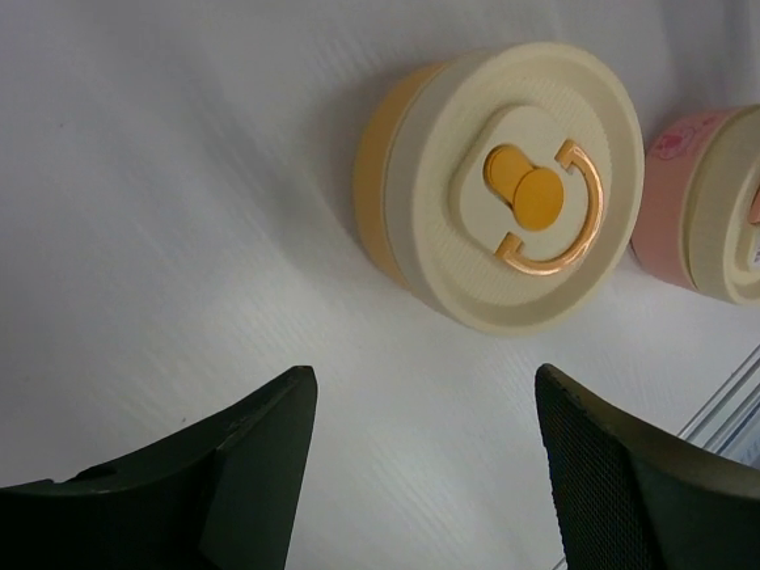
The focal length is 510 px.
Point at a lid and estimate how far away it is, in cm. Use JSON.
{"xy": [514, 173], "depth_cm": 19.2}
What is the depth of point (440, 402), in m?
0.293
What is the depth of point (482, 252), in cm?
20.1
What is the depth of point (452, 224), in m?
0.192
